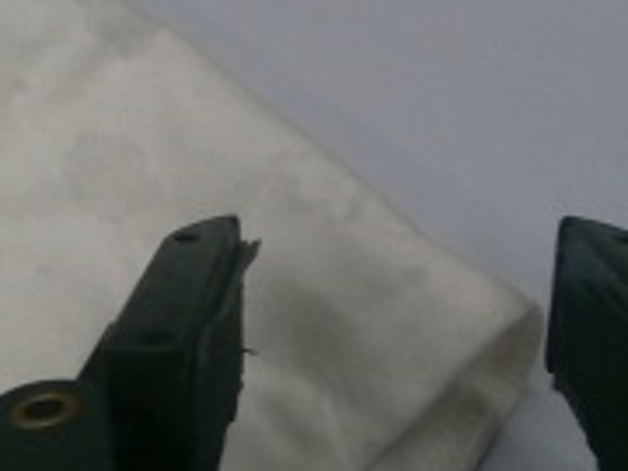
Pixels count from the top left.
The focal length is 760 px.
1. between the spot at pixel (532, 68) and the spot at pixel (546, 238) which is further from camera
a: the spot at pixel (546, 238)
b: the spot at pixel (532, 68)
b
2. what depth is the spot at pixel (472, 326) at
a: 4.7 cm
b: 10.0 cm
b
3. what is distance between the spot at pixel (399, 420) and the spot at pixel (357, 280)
2.1 cm
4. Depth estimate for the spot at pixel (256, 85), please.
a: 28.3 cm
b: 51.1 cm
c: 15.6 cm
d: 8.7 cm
c
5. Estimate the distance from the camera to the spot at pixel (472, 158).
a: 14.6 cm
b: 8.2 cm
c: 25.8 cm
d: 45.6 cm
a
